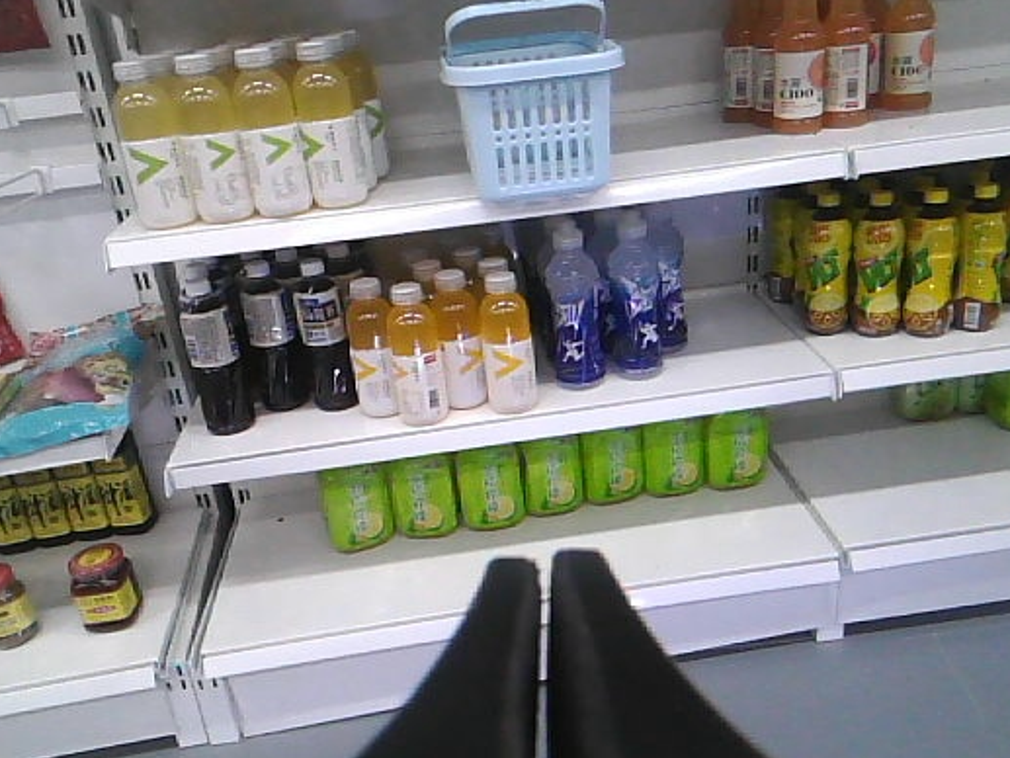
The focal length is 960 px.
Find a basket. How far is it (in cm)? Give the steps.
Position in the image: (534, 129)
Edges: (458, 109), (611, 90)
Size in pixels = sqrt((611 - 458)^2 + (109 - 90)^2) = 154 px
Actual size: about 16.7 cm
Depth = focal length * actual size / size in pixels = 960 * 16.7 / 154 = 104.1 cm
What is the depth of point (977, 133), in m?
1.183
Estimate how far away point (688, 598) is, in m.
1.338
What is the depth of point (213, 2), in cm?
133.2
